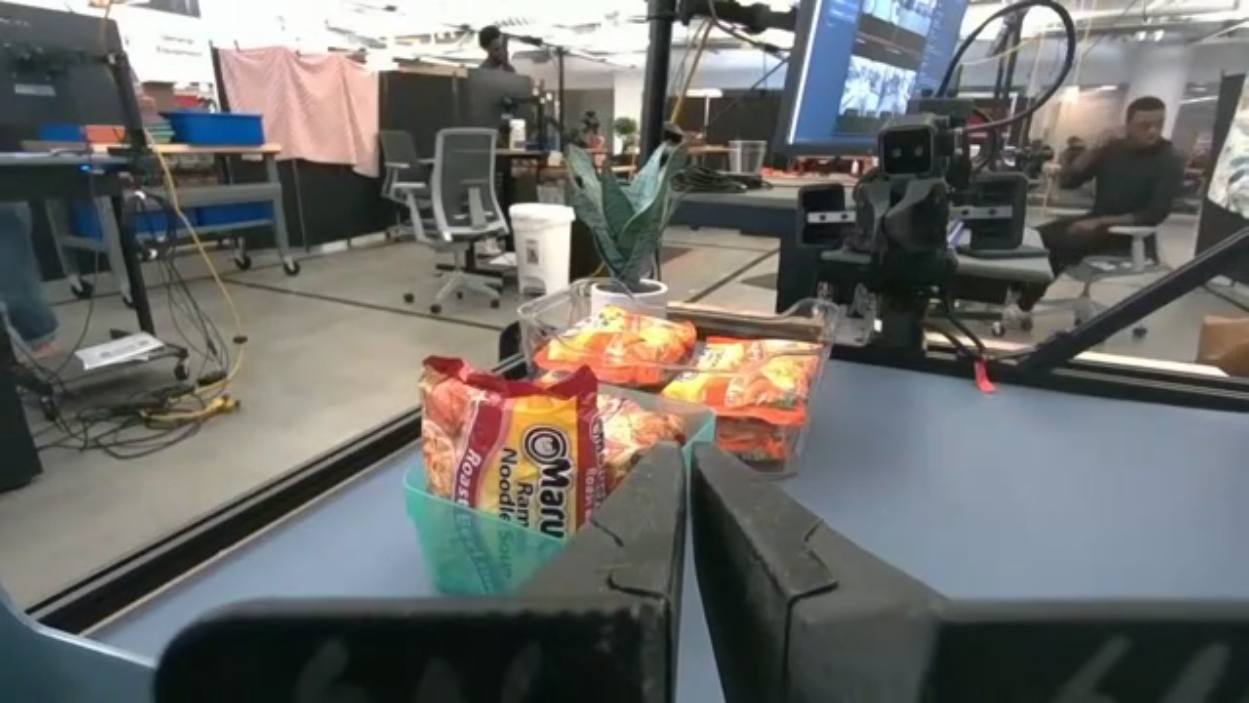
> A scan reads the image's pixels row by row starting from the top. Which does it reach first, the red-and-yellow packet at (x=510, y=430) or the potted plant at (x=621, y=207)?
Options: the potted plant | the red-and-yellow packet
the potted plant
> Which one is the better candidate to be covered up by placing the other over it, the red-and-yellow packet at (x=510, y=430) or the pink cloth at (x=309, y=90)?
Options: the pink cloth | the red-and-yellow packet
the red-and-yellow packet
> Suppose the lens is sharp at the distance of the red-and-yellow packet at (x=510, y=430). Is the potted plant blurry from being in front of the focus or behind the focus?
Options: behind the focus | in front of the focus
behind the focus
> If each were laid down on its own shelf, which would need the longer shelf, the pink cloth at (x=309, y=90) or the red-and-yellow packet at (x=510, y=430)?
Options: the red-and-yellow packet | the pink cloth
the pink cloth
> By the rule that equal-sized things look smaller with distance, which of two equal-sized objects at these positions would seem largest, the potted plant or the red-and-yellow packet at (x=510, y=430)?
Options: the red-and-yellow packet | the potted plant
the red-and-yellow packet
